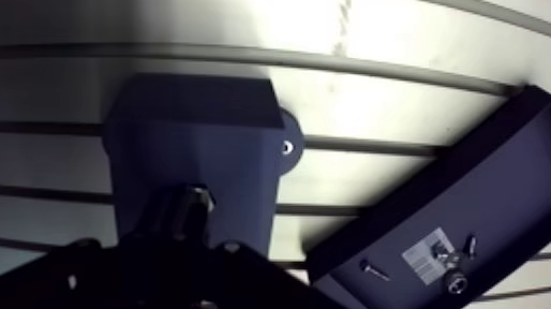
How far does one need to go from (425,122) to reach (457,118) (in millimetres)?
24

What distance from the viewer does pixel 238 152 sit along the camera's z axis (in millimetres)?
170

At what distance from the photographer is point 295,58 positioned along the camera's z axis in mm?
230

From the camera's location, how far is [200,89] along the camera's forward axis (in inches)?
7.91

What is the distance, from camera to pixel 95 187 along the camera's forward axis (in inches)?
9.83

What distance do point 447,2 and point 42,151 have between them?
0.887 ft

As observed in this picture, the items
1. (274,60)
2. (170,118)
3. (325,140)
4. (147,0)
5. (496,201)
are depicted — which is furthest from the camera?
(496,201)

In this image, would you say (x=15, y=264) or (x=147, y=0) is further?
(x=15, y=264)

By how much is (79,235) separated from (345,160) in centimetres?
19.2

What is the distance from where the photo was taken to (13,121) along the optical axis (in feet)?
0.754

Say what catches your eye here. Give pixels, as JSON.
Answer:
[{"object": "dark tray", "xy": [503, 164]}]

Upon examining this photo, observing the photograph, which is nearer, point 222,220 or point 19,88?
point 222,220

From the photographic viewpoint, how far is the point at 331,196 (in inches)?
10.60

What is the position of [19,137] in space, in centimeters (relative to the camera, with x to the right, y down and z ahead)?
(-16.5, -1.2, 22.9)

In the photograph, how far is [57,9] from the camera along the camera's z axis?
0.196 meters

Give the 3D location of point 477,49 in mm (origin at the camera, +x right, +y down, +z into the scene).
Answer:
(128, -66, 231)

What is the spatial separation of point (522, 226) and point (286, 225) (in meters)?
0.203

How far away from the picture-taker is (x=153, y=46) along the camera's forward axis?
0.220m
